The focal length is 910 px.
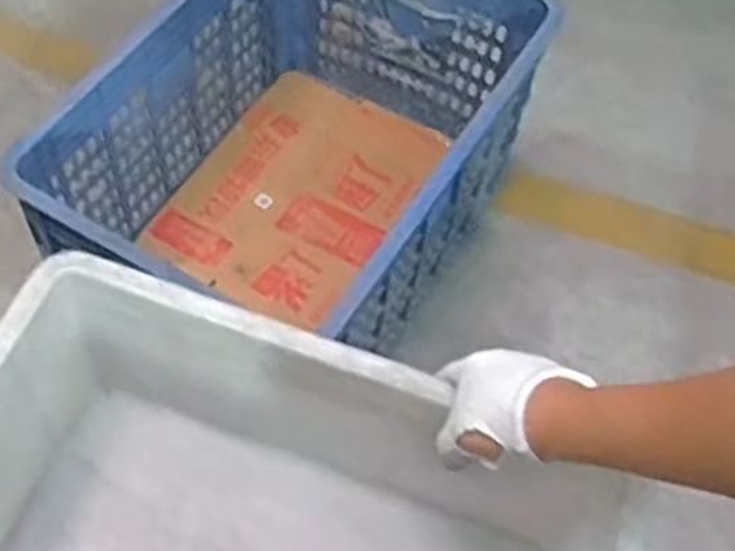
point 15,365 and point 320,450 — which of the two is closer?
point 15,365

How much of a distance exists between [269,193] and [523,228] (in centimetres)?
38.1

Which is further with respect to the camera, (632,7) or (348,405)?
(632,7)

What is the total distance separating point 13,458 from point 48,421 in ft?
0.146

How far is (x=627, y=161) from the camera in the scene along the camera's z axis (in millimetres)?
1533

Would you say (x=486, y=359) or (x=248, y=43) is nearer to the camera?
(x=486, y=359)

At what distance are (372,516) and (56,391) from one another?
27.8 cm

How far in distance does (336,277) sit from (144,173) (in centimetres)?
31.5

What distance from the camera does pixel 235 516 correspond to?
743 mm

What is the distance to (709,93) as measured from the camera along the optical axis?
1.680 meters

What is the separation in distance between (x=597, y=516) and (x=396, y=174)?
85.0 centimetres

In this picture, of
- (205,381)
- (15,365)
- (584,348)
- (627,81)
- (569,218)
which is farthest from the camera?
(627,81)

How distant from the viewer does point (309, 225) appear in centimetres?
134.4

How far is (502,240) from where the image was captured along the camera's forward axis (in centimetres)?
137.8

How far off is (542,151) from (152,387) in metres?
0.956

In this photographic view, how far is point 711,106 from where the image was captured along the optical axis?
1679mm

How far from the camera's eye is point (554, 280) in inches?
53.71

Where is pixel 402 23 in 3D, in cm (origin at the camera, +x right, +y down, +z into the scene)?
(5.1, -38.0, 139.0)

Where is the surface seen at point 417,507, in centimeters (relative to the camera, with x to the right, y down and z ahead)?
(4.0, 19.2, 76.2)

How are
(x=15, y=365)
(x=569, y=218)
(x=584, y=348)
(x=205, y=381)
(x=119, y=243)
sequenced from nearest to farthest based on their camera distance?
(x=15, y=365) → (x=205, y=381) → (x=119, y=243) → (x=584, y=348) → (x=569, y=218)

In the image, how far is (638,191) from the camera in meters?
1.534

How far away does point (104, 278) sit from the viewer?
2.173 feet

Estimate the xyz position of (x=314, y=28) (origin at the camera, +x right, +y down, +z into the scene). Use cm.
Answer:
(-8.8, -40.6, 149.1)
